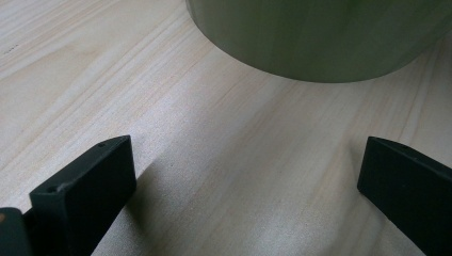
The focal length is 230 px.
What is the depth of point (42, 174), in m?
0.10
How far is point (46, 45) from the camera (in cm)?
13.3
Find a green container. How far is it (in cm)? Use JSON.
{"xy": [320, 36], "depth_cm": 9.3}
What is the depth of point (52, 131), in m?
0.11
